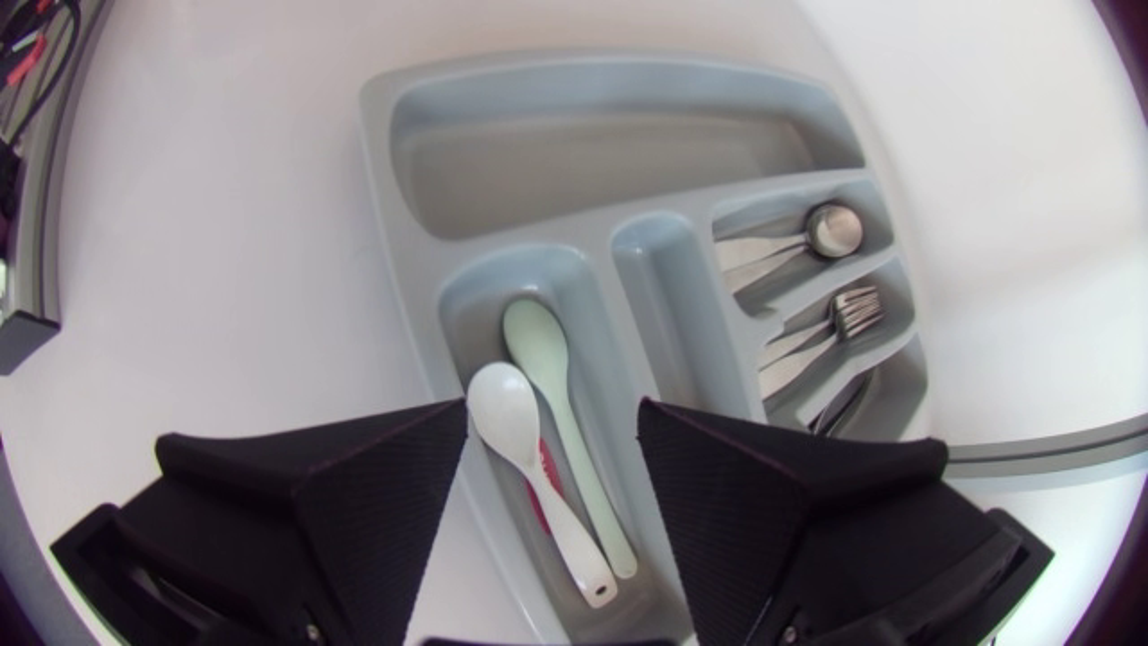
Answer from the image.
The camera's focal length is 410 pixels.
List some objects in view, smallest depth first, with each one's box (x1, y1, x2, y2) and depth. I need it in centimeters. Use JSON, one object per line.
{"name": "white plastic spoon", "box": [466, 362, 617, 608], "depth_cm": 15.7}
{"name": "light green spoon", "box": [502, 300, 639, 580], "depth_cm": 16.3}
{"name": "gray cutlery tray", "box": [361, 50, 926, 642], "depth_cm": 20.4}
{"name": "metal spoon", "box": [716, 203, 863, 292], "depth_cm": 25.8}
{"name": "metal fork", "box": [759, 289, 884, 398], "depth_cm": 26.3}

